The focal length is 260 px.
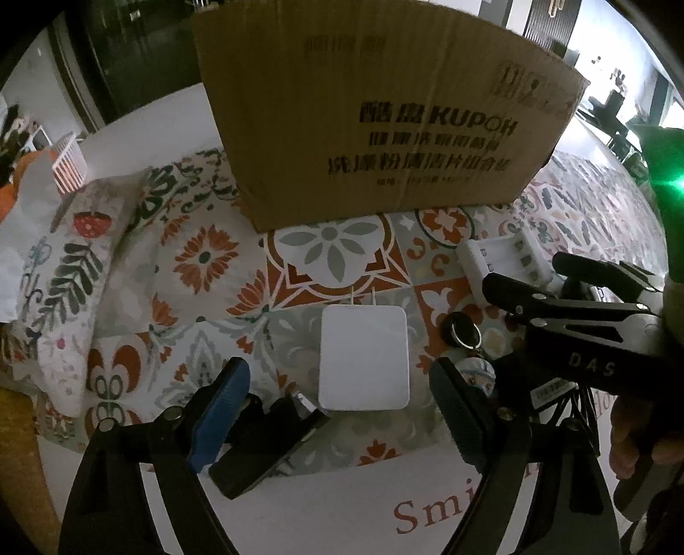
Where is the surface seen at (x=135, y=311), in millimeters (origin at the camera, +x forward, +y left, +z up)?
(152, 151, -16)

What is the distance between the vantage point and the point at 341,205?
167mm

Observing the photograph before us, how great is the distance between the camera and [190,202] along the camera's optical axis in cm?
19.3

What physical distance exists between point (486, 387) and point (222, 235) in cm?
19.8

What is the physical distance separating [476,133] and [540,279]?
11.5 cm

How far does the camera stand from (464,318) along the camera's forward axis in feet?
0.488

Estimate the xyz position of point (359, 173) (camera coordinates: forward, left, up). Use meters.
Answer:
(0.141, -0.012, 0.068)

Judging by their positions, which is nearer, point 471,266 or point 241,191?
point 241,191

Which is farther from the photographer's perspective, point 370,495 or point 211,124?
point 211,124

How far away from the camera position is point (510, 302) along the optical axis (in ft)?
0.383

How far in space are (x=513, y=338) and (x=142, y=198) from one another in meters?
0.346

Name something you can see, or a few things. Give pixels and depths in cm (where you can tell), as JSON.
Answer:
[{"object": "black keyring fob", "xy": [462, 329]}, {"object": "white plug adapter", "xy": [364, 357], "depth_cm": 12.4}, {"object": "patterned tablecloth", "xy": [205, 256], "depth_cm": 17.1}]

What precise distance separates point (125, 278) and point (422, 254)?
23.2cm

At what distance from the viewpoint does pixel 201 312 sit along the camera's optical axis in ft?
0.505

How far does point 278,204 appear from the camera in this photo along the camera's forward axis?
0.500 ft

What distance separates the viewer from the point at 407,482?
0.380ft

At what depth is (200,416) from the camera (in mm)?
70

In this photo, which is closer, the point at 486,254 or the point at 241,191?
the point at 241,191
